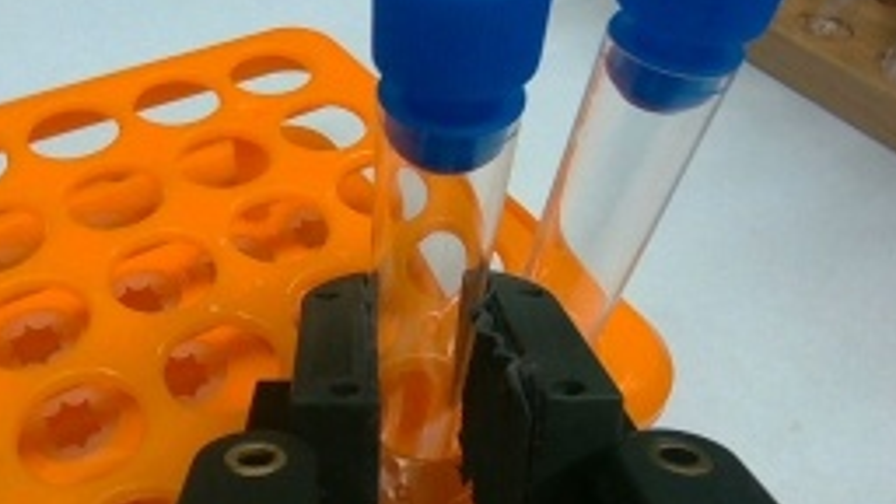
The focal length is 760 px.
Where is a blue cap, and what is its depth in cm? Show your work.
Location: (439, 61)
Edge pixels: (372, 40), (540, 40)
Size in the image = 540 - 372 = 168 px
Actual size ≈ 1.2 cm
Distance from the camera = focal length * actual size / size in the image = 760 * 1.2 / 168 = 5.4 cm
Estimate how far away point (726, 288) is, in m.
0.200
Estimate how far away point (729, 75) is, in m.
0.079
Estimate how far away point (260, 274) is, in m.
0.130
